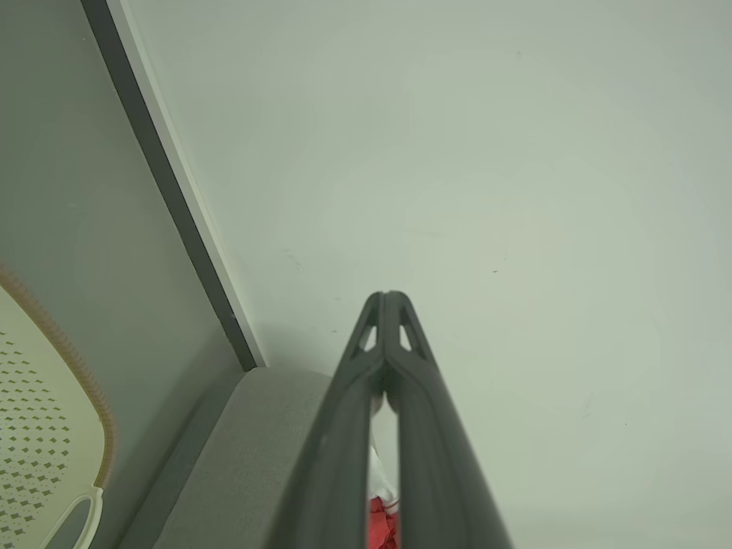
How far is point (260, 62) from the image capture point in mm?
537

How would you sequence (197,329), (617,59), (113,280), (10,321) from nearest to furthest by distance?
1. (10,321)
2. (617,59)
3. (113,280)
4. (197,329)

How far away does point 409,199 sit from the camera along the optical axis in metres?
0.627

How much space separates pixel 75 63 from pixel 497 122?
61.8 centimetres

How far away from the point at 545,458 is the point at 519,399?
0.211 m

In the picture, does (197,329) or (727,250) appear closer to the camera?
(727,250)

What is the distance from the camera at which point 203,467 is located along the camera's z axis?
0.602 m

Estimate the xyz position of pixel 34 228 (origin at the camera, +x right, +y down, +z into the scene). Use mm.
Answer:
(-420, -59, 472)

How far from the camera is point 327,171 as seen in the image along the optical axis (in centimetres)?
61.1

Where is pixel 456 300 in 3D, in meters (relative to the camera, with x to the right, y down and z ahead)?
(0.179, 0.050, 0.711)

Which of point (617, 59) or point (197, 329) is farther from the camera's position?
point (197, 329)

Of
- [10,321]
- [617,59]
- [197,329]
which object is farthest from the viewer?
[197,329]

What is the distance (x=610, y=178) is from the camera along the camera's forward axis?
555mm

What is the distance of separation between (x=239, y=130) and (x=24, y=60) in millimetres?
267

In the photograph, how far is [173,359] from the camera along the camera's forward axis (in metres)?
0.710

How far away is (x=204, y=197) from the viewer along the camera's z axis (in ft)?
2.136

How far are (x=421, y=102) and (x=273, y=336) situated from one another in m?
0.548

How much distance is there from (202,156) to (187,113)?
65 mm

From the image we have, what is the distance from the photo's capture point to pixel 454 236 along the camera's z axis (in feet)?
2.153

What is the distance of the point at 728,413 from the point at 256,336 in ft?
3.317

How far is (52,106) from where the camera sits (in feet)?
1.634

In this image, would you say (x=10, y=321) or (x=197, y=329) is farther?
(x=197, y=329)

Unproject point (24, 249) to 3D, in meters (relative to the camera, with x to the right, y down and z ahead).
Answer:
(-0.422, -0.031, 0.457)
